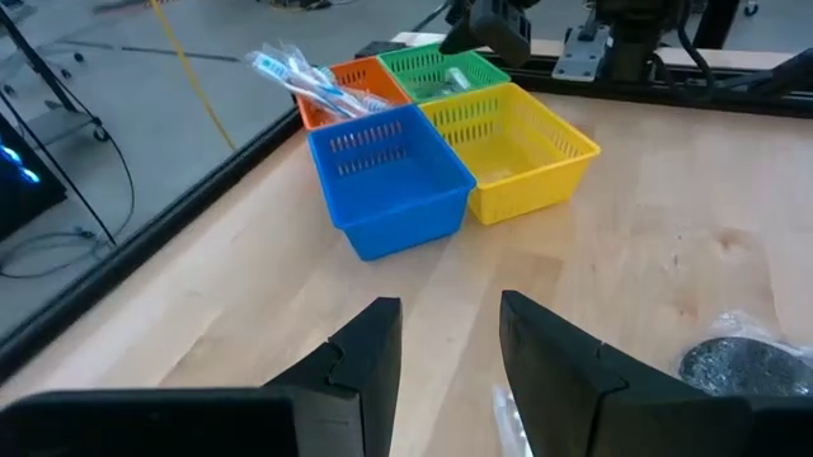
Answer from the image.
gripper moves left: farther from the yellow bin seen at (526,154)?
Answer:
yes
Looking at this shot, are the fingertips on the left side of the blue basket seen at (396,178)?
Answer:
no
